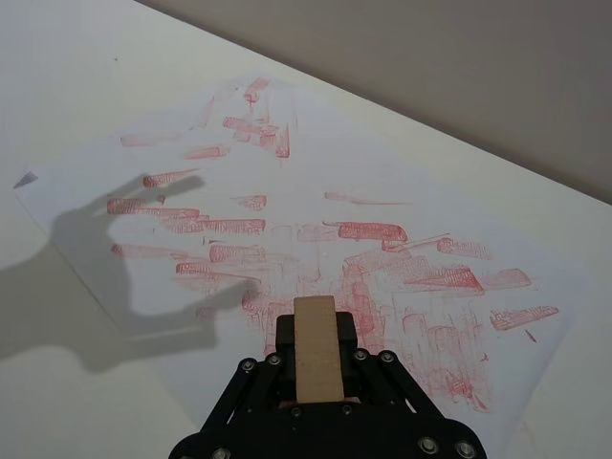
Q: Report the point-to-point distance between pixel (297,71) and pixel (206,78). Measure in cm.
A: 7.9
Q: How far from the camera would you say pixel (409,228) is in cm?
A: 23.4
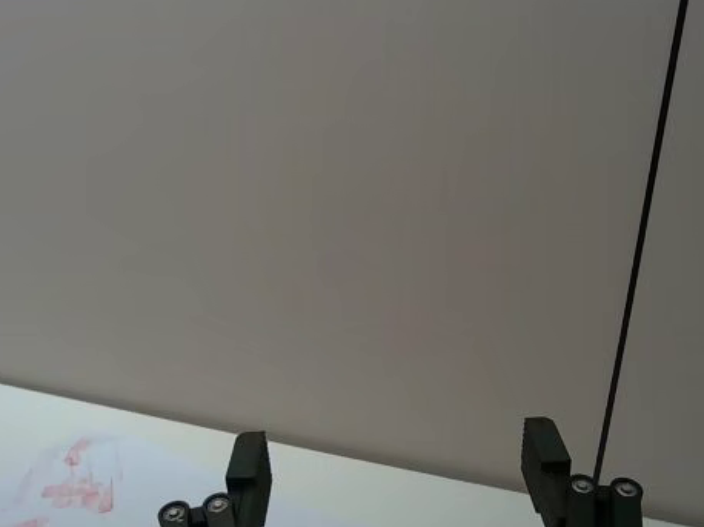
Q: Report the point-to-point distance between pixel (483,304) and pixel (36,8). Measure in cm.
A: 37.4
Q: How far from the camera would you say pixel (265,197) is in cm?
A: 43.4
